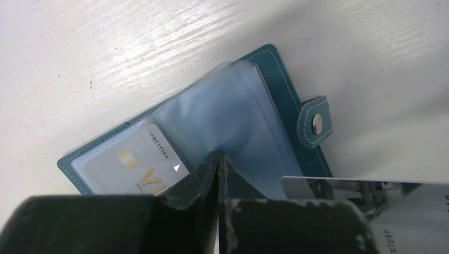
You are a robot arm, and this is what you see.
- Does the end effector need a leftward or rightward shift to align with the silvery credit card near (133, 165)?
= left
